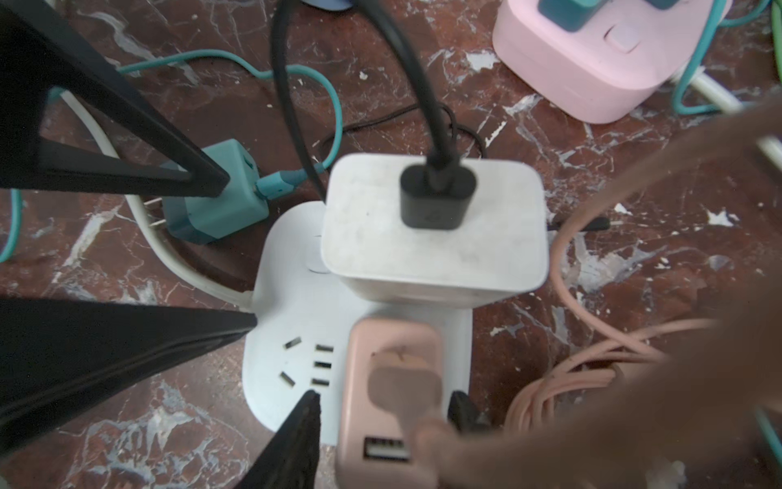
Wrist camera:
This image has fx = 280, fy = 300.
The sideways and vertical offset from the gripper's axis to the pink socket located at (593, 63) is 11.0 cm to the right and 10.2 cm up.
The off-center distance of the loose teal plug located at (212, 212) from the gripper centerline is 8.5 cm to the left.
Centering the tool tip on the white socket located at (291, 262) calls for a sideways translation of 4.0 cm to the left.
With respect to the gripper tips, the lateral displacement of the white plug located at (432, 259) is 1.3 cm to the right.
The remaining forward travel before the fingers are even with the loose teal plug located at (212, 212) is 7.3 cm.
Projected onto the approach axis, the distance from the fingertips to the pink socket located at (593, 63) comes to 10.2 cm.
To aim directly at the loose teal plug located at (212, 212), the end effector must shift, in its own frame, up.
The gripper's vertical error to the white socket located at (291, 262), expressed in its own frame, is 2.4 cm up.
